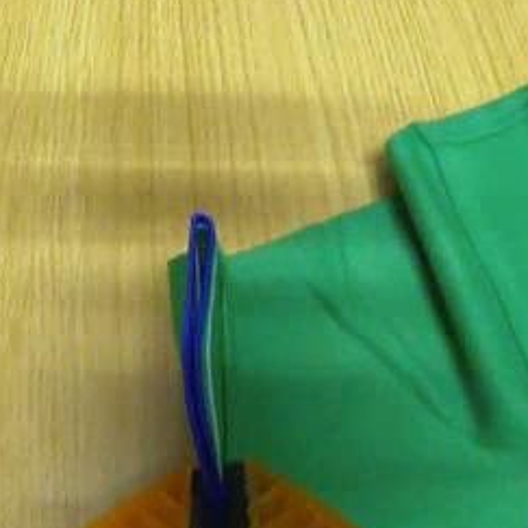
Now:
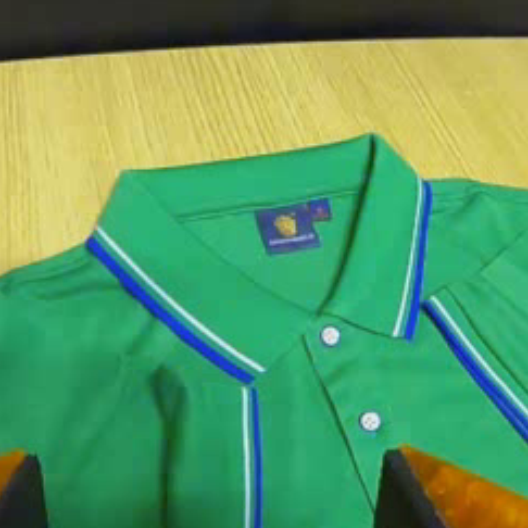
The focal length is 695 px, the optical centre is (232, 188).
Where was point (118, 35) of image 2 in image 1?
out of view
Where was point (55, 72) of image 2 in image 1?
out of view
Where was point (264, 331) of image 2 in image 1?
out of view
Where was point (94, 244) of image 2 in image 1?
out of view
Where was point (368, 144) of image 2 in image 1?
out of view
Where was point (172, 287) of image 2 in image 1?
out of view
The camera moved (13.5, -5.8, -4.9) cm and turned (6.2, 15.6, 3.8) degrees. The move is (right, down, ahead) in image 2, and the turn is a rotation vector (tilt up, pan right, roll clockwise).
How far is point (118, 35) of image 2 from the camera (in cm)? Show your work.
Same point in image 1: out of view, so can't triangulate
Depth: about 40.5 cm
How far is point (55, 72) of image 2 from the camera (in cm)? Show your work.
Same point in image 1: out of view, so can't triangulate
Depth: about 39.1 cm
